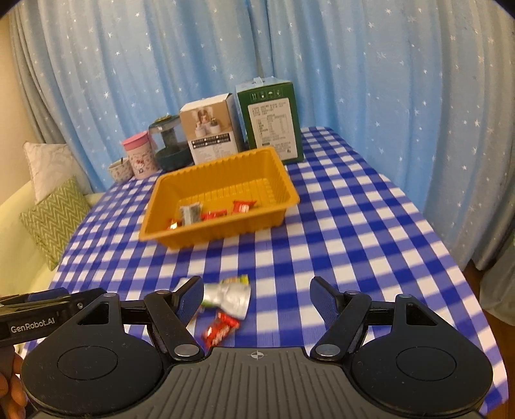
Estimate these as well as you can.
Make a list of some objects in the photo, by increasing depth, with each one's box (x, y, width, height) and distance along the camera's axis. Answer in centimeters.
- dark food chopper: [0, 277, 492, 142], 4.7 cm
- red snack packet: [202, 311, 38, 38], 28.0 cm
- red snack packet: [232, 201, 25, 13], 43.8 cm
- red snack packet: [201, 210, 26, 11], 43.9 cm
- green cardboard box: [236, 77, 68, 87], 49.3 cm
- yellow plastic bin: [139, 147, 160, 101], 53.4 cm
- brown and white box: [180, 93, 63, 71], 59.5 cm
- dark food chopper: [148, 115, 45, 57], 64.5 cm
- pink canister: [122, 131, 36, 49], 67.3 cm
- white patterned cup: [108, 158, 26, 26], 71.8 cm

